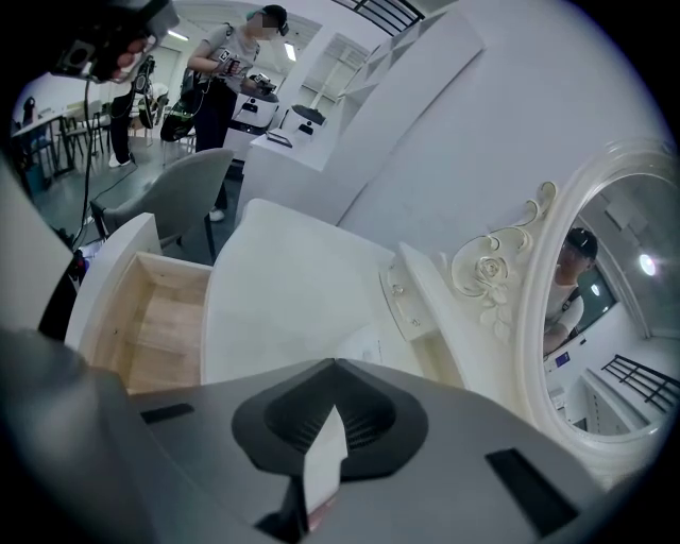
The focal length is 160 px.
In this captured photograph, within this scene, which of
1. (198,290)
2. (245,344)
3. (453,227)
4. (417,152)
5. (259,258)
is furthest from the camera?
(417,152)

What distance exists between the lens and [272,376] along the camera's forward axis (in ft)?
0.25

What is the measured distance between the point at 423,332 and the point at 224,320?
11.68 inches

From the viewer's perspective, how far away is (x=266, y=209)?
11.75 inches

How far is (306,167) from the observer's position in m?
0.69

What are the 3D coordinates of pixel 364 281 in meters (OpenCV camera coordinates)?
(0.059, 0.003, 0.329)

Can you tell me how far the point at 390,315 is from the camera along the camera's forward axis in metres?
0.31

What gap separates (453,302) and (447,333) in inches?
4.58

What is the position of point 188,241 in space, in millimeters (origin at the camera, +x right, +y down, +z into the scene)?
(-1004, -259, 846)

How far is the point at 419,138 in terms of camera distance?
51.9cm

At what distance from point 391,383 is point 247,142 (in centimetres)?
213.8

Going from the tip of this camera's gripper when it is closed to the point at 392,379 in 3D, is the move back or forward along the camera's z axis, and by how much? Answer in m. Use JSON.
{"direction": "back", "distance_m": 0.032}

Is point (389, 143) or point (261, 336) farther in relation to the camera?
point (389, 143)

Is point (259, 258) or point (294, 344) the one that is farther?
point (259, 258)

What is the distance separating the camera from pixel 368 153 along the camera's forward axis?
2.179 feet

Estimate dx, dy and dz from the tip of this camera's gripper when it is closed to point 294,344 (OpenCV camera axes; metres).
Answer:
(-0.042, 0.023, 0.070)

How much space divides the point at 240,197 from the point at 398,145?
2.795 ft

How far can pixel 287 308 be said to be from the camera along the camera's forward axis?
200 millimetres

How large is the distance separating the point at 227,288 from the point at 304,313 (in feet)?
0.33

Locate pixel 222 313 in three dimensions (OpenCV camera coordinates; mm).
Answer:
(-123, 37, 150)

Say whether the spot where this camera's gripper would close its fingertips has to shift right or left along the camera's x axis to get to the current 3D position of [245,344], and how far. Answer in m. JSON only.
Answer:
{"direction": "left", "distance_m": 0.087}

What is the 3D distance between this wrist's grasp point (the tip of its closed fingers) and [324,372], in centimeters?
1.5

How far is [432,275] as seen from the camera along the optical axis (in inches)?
12.34

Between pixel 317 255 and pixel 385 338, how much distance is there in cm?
19.2

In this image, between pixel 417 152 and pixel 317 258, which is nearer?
pixel 317 258

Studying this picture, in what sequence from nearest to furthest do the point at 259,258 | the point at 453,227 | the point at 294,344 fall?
1. the point at 294,344
2. the point at 259,258
3. the point at 453,227

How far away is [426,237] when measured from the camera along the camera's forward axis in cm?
44.7
